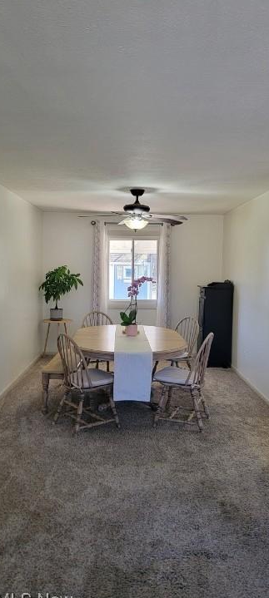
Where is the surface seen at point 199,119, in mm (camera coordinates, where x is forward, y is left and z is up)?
(2034, -370, 1024)

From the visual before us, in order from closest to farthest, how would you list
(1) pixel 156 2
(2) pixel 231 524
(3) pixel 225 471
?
(1) pixel 156 2, (2) pixel 231 524, (3) pixel 225 471

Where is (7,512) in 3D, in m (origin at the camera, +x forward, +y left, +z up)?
(2.08, 0.74, -1.25)

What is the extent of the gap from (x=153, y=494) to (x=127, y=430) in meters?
0.92

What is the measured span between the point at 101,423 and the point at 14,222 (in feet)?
8.45

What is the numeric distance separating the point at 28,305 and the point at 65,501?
10.5 feet

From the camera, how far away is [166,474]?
2499mm

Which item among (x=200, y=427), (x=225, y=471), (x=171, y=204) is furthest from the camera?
(x=171, y=204)

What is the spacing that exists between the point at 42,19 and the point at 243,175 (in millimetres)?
2395

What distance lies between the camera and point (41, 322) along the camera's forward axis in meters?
5.77

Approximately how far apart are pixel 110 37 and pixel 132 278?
15.5 feet

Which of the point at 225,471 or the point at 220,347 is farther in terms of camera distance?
the point at 220,347

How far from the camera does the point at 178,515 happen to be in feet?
6.88

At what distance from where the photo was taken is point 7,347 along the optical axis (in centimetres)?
411

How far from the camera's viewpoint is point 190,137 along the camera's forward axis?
2.33 metres

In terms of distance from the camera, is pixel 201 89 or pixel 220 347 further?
pixel 220 347

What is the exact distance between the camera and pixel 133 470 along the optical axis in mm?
2547

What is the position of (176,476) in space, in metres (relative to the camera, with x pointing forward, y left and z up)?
(2.48, -0.29, -1.23)

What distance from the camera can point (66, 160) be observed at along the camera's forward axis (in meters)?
2.87

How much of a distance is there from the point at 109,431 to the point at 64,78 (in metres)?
2.66

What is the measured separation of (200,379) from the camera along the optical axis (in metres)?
3.22

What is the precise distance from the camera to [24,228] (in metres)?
4.71
